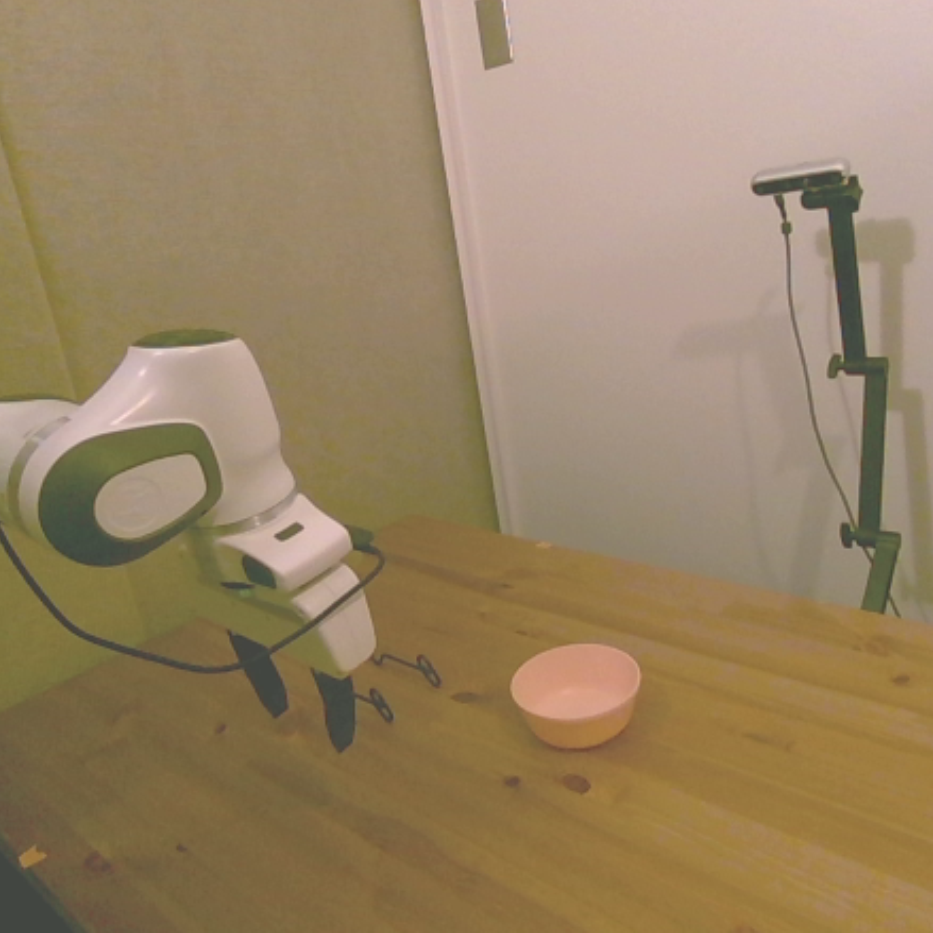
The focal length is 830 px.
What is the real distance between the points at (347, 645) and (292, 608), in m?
0.052
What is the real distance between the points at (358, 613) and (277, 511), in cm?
9.5
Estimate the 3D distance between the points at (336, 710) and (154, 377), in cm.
29.6
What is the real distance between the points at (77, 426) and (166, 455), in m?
0.056
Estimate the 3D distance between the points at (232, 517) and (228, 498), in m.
0.015
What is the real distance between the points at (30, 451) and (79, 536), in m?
0.067
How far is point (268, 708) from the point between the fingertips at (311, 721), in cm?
4.4
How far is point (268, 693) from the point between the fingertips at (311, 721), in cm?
4.6
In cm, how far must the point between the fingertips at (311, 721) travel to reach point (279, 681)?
4.7
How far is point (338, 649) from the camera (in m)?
0.590
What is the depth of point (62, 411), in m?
0.555
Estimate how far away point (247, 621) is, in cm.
65.9
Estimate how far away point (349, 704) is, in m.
0.665
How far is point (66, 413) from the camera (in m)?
0.548
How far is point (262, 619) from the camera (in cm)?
64.2
